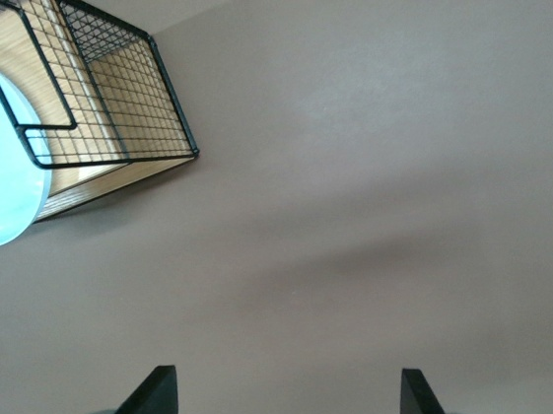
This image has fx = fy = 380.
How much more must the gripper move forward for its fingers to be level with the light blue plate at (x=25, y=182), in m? The light blue plate at (x=25, y=182): 0.212 meters.
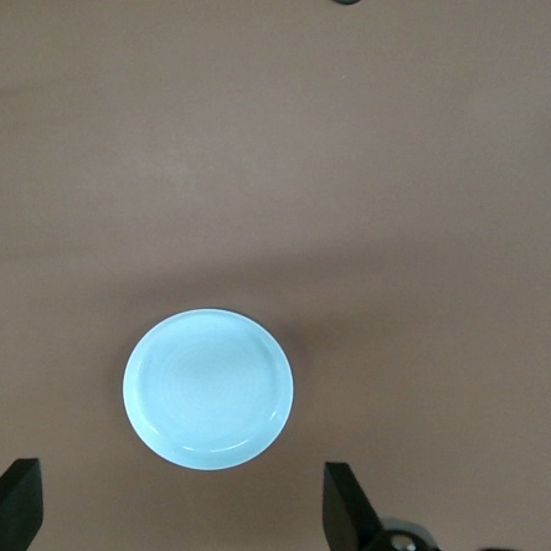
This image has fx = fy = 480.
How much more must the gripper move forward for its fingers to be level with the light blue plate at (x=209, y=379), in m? The light blue plate at (x=209, y=379): 0.367 meters.
